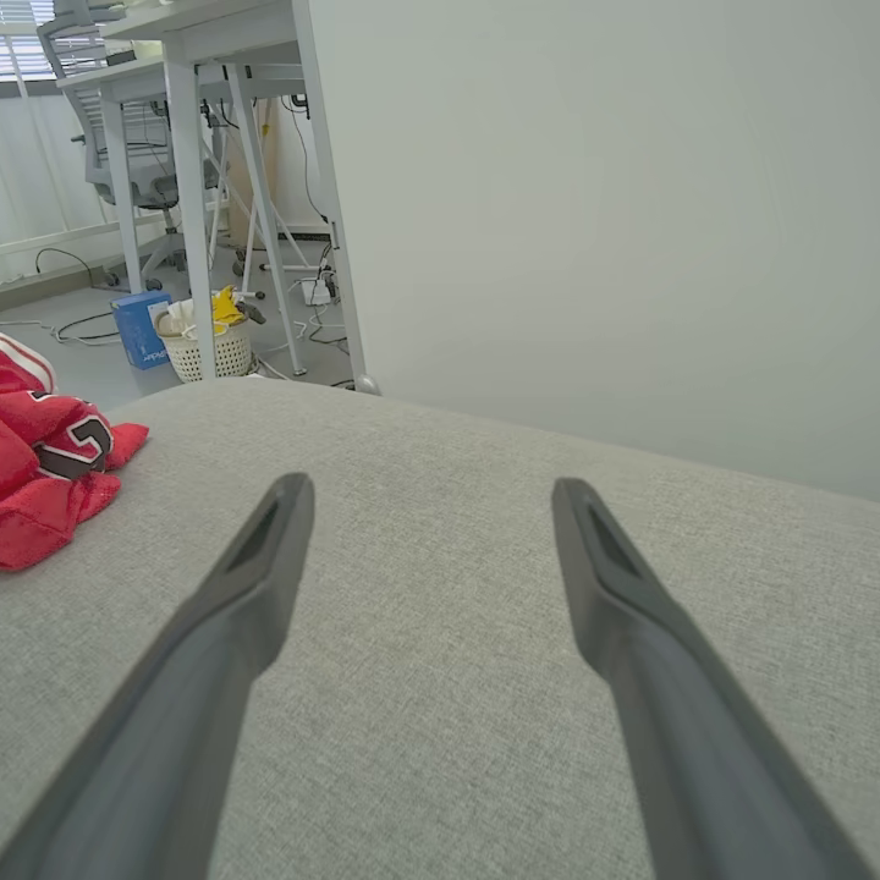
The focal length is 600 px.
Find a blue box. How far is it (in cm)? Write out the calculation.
Position in the image: (133, 307)
Edge pixels: (138, 294), (156, 364)
Span in the image = sqrt((156 - 138)^2 + (364 - 294)^2) = 72 px
Real span: about 20.8 cm
Distance from the camera = focal length * real span / span in the image = 600 * 20.8 / 72 = 173.3 cm
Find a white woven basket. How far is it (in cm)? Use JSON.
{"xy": [176, 340], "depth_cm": 157.9}
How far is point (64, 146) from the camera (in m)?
2.766
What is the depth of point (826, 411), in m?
0.496
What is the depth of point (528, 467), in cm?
37.3
